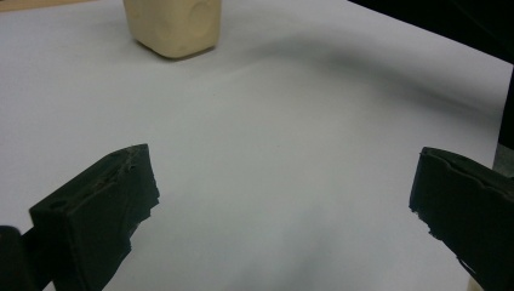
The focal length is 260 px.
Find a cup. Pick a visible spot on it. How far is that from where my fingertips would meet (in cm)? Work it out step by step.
Where the fingertips would meet: at (279, 163), depth ≈ 11.4 cm
Cup: at (172, 24), depth ≈ 25.4 cm
Forward = object depth - fingertip depth = 25.4 - 11.4 = 14.0 cm
Right of the fingertips ≈ -9.2 cm
Down from the fingertips ≈ -12.5 cm
Total distance = √(forward² + right² + down²) = √(14.0² + (-9.2)² + (-12.5)²) = 20.9 cm
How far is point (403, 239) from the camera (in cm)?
17.5
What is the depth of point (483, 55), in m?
0.46
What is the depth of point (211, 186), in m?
0.18
